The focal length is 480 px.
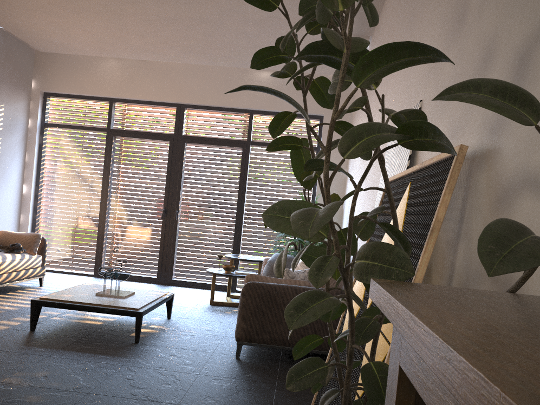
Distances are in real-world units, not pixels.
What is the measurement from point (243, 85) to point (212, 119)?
6952 mm

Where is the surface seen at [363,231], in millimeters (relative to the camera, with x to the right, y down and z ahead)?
(396, 124, 2032)

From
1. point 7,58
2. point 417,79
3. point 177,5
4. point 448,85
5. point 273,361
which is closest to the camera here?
point 448,85

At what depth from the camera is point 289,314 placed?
108cm

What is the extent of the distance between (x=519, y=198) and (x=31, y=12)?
6.19 m

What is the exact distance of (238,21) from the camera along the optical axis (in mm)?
5522

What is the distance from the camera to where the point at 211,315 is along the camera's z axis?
5758mm

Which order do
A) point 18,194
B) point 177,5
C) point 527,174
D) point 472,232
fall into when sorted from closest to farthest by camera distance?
point 527,174 → point 472,232 → point 177,5 → point 18,194

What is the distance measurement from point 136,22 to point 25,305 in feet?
11.6

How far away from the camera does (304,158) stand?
2.18 m

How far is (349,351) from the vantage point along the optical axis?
1245 millimetres

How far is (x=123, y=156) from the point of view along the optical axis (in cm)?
786

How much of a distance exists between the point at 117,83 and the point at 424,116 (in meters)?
7.18

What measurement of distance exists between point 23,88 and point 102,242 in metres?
2.68

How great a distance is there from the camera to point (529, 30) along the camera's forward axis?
1447 millimetres

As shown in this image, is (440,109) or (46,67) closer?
(440,109)

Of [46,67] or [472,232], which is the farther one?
[46,67]

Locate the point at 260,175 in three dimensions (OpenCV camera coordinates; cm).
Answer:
(-16, -43, 770)

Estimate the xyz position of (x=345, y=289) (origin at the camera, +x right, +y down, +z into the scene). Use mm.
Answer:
(186, 215, 1175)

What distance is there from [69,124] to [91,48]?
148 cm

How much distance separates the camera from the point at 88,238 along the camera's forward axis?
25.8 ft

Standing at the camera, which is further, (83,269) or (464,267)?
(83,269)

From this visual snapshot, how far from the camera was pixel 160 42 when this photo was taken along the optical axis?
21.3 ft
